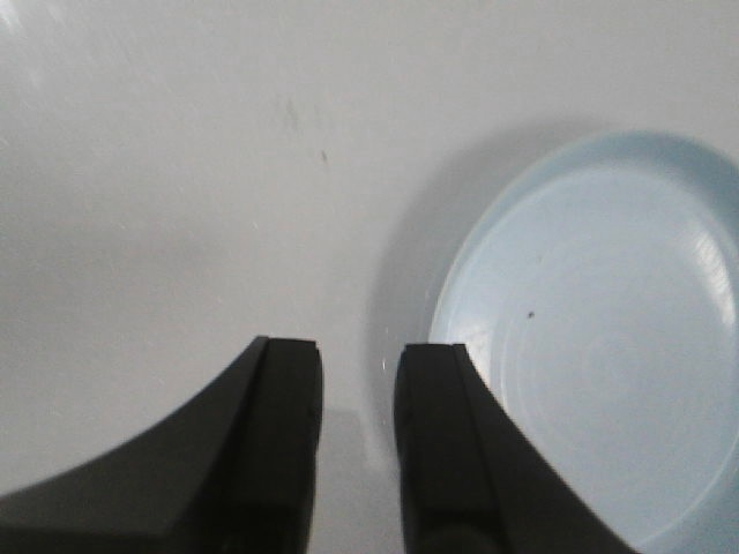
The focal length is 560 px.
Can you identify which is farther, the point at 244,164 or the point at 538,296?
the point at 538,296

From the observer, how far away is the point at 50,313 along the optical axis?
17.8cm

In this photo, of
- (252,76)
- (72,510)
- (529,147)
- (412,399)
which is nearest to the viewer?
(72,510)

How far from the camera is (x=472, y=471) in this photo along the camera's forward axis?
3.07 inches

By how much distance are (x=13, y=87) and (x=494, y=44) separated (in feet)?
0.535

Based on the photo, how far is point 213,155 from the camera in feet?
0.620

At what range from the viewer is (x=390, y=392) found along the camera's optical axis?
0.688ft

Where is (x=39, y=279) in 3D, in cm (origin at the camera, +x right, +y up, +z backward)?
(-10.2, -0.9, -17.6)

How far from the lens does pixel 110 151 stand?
0.591 ft

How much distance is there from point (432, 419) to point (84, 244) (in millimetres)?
137

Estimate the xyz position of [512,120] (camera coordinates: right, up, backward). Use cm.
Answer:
(5.5, 5.0, -21.9)

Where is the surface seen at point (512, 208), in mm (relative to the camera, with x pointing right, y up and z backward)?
(55, 17, -220)

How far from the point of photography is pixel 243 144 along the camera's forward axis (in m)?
0.191

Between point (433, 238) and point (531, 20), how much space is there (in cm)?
9.2

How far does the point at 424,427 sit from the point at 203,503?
0.114 ft

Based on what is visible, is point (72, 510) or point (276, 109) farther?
point (276, 109)

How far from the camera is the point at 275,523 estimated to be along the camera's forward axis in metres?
0.072

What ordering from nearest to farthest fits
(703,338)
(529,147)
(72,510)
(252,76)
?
(72,510)
(252,76)
(529,147)
(703,338)

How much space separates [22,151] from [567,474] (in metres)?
0.229

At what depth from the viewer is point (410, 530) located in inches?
2.99

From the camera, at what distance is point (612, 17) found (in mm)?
229

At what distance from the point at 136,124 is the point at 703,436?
0.261 m

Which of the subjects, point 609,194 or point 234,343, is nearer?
point 234,343
